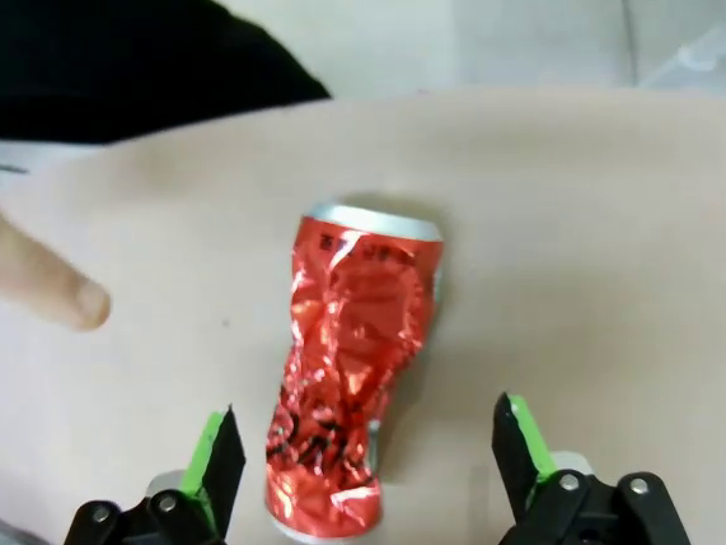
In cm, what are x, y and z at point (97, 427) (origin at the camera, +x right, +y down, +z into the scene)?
(-15.8, 9.0, 23.5)

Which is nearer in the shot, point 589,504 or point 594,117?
point 589,504

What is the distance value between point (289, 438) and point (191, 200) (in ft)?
0.394

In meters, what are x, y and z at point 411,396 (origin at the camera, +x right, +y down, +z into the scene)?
(0.021, 0.053, 0.196)

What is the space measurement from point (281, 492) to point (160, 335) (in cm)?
10.6

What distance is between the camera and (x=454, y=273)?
188 millimetres

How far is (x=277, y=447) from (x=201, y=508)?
7.1cm

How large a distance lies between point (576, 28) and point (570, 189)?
864 millimetres

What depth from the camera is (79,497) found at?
0.809 feet

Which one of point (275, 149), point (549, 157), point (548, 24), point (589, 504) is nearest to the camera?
point (589, 504)

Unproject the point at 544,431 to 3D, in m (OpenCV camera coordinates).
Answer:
(0.080, 0.068, 0.184)

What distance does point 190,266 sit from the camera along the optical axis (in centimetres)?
21.2

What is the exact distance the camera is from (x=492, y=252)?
0.606ft

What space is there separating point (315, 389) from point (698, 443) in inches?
7.10

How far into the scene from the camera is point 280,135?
0.653 feet

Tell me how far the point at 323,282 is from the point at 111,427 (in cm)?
17.8

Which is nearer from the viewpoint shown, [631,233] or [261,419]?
[631,233]

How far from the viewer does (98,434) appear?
9.26 inches

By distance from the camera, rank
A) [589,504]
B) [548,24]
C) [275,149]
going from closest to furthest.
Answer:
[589,504]
[275,149]
[548,24]

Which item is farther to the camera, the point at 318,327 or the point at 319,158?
the point at 319,158

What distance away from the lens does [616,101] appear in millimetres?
170

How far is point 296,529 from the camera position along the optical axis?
15.6cm

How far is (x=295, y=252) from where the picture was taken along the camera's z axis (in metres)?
0.157
